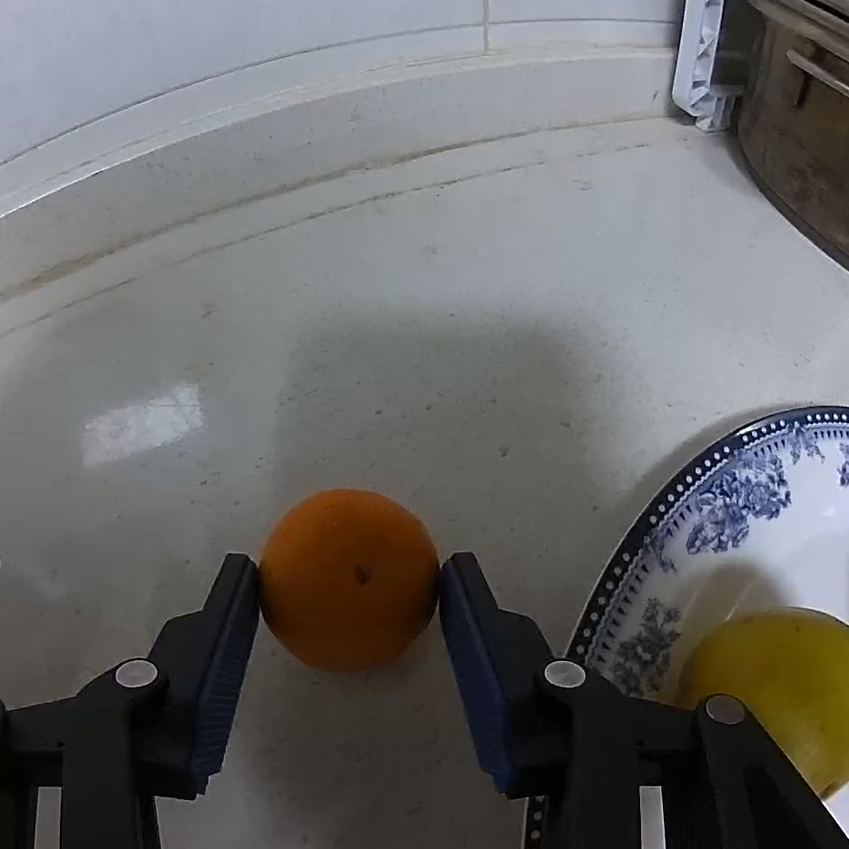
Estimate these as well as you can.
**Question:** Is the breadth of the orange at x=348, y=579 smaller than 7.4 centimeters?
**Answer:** Yes

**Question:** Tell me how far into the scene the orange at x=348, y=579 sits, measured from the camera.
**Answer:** Around 0.108 meters

